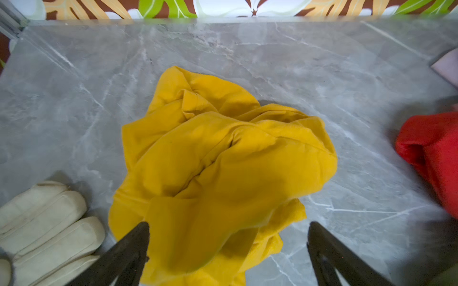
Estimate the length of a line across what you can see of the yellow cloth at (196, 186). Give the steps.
True size ~ 16.6 cm
Edge pixels: (125, 157), (289, 224)
Apparent size = sqrt((289 - 125)**2 + (224 - 157)**2) = 177 px
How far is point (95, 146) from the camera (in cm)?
22.3
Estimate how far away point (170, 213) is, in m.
0.126
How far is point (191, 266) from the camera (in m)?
0.109
